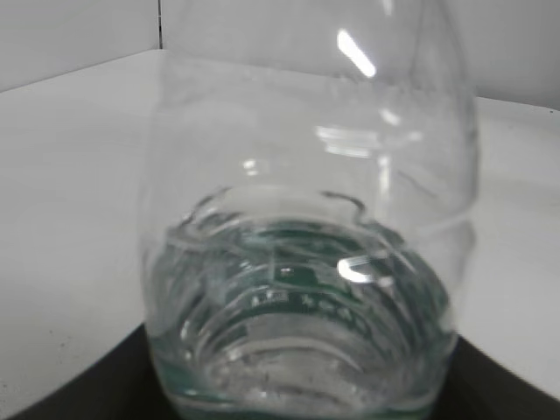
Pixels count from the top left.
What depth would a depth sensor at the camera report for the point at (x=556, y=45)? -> 511 millimetres
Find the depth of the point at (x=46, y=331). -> 185 millimetres
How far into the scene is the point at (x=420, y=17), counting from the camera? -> 557 millimetres
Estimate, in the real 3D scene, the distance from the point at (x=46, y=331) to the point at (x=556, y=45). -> 584 millimetres
